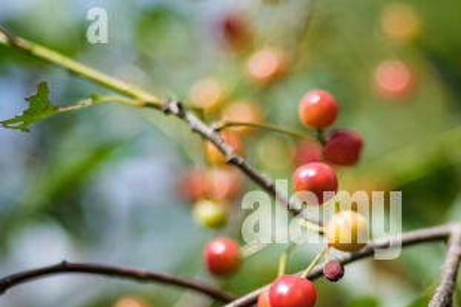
(1) The red cherry at (292, 297) or the spot at pixel (325, 128), which one's closer?
Solution: red cherry at (292, 297)
(2) quick q: the cherry stem at (263, 126) under 50 centimeters from the cam? True or false?
Solution: True.
(3) The red cherry at (292, 297) is how far from the cherry stem at (263, 126) (cm)? Just the number.
Solution: 4.7
(4) how far is the spot at pixel (31, 103) from the spot at pixel (289, 298) in real life
Measure in cm. Just the number.
Solution: 7.4
(5) How far is the spot at pixel (31, 103) from me, looking through this camera (cm)? Just the number.
Solution: 20.3
(6) How far from the camera would you say the spot at pixel (289, 298) is (cm)? Just the number.
Solution: 18.8
